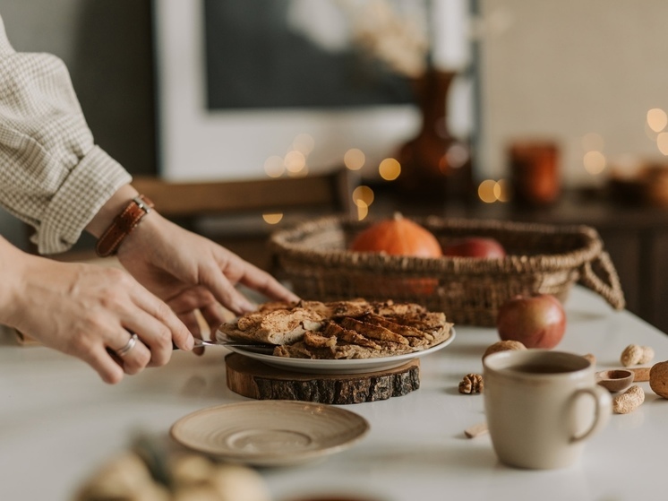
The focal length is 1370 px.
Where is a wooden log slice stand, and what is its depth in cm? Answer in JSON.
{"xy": [318, 384], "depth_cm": 128.5}
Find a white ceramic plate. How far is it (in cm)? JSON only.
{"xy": [340, 364], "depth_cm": 127.6}
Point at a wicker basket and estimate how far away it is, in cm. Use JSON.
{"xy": [445, 275], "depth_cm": 156.5}
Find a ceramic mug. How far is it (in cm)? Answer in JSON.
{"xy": [542, 406], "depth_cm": 110.5}
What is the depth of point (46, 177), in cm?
153.4
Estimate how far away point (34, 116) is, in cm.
153.5
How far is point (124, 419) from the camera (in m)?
1.262
